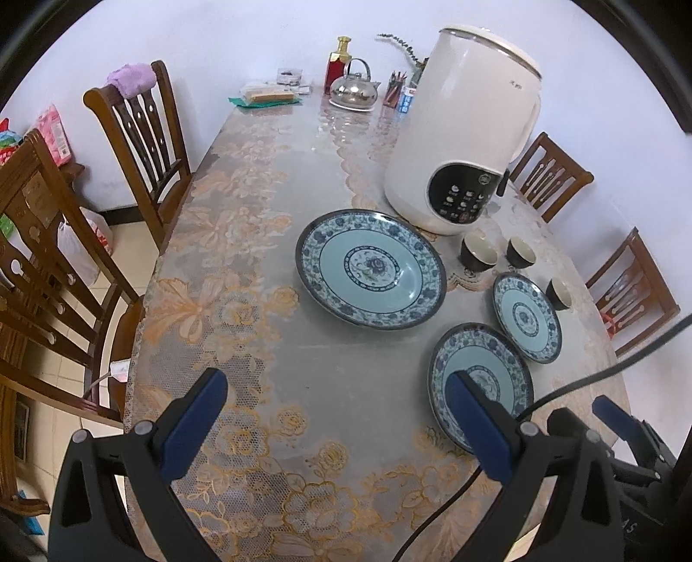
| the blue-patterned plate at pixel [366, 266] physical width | 17 centimetres |
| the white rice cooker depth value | 22 centimetres |
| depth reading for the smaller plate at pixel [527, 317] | 30 centimetres |
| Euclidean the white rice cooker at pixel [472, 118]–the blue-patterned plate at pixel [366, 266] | 22 centimetres |
